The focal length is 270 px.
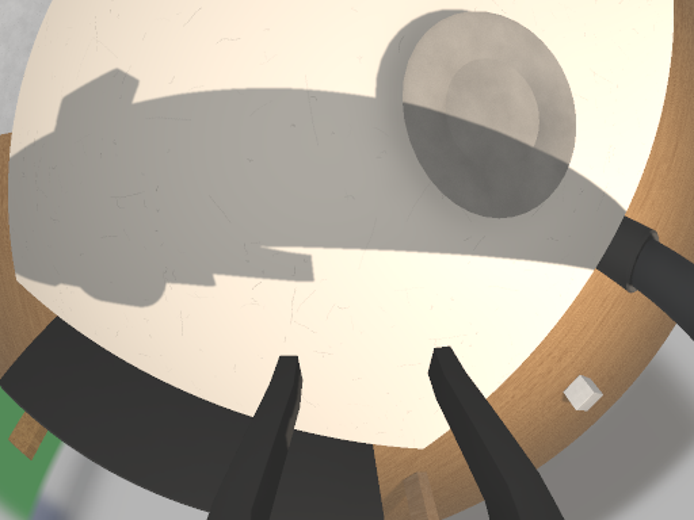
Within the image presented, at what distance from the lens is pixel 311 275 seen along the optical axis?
0.195 m

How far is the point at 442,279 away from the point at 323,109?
0.490 feet

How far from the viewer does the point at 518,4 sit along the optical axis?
0.112 meters

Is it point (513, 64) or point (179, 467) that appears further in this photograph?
point (179, 467)

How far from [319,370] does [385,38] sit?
0.871 feet

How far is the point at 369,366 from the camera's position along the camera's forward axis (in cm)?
23.9

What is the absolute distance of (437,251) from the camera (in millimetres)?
194

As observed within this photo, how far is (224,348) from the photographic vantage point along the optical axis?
0.220 meters

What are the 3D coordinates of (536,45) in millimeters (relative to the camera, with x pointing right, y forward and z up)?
(130, 116, 148)

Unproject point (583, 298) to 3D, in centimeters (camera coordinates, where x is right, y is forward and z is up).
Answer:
(127.3, 108.4, -20.8)

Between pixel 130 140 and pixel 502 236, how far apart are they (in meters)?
0.289

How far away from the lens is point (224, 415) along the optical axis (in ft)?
1.224

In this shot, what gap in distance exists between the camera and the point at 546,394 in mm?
1464

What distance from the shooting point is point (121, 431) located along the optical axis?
0.241 m

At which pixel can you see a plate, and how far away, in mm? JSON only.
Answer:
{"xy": [488, 114], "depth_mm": 149}

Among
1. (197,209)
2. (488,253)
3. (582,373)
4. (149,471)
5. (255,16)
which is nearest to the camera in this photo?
(255,16)

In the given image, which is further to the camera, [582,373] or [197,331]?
[582,373]

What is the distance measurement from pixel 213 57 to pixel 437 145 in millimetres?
152
